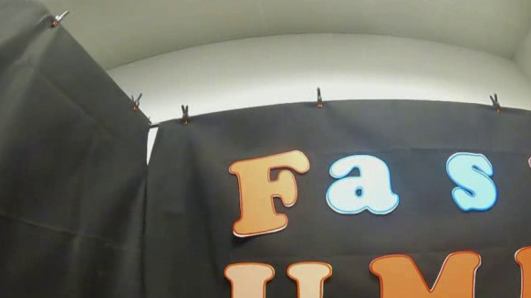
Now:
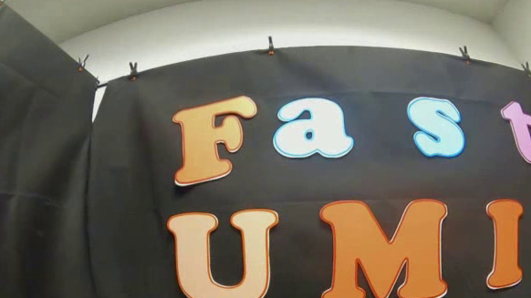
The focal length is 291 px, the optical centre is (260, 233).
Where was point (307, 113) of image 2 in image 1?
[356, 170]
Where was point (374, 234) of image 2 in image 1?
[417, 284]
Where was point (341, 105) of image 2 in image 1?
[387, 162]
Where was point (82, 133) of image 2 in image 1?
[138, 175]
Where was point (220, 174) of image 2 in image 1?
[277, 227]
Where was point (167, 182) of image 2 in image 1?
[224, 232]
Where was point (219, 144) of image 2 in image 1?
[275, 198]
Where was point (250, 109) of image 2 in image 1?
[303, 164]
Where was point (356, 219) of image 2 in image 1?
[401, 271]
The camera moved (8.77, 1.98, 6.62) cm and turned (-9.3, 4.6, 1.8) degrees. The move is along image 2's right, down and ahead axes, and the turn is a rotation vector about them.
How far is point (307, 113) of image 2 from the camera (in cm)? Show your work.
Same point in image 1: (356, 170)
Lens distortion: too large to triangulate
Estimated depth ≈ 73.9 cm
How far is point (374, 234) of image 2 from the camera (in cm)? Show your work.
Same point in image 1: (417, 284)
Lens distortion: too large to triangulate
Estimated depth ≈ 66.0 cm
